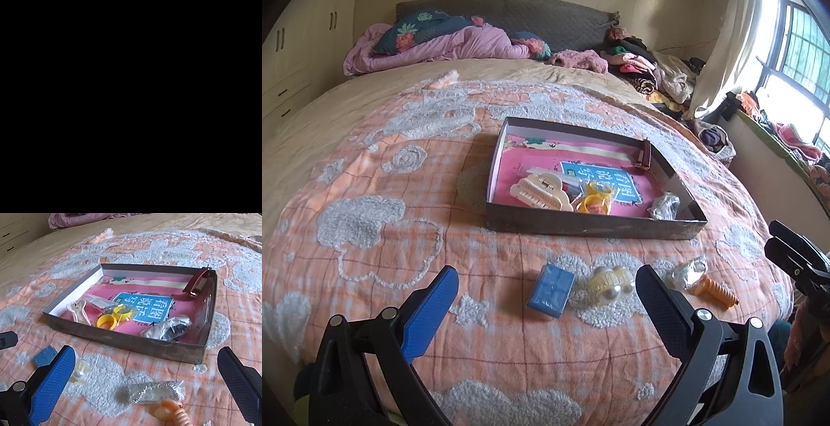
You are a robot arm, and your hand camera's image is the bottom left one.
As the crow flies, the small blue box at pixel (44, 356) to the shallow dark box at pixel (136, 341) is 157 mm.
Between the shallow dark box at pixel (136, 341) and the brown clip at pixel (197, 281), the one closer to the camera is the shallow dark box.
The spot at pixel (48, 421) has a depth from the camera of 211 mm.
The distance from the camera to the spot at pixel (131, 331) comes out to 313 mm.
